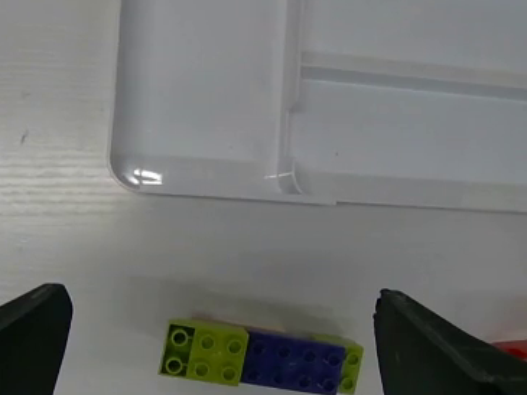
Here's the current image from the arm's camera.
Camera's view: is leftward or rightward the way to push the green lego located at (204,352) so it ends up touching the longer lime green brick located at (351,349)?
rightward
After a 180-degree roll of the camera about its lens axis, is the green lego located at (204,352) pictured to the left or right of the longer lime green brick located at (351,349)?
right
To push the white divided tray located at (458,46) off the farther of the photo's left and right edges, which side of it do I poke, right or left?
right
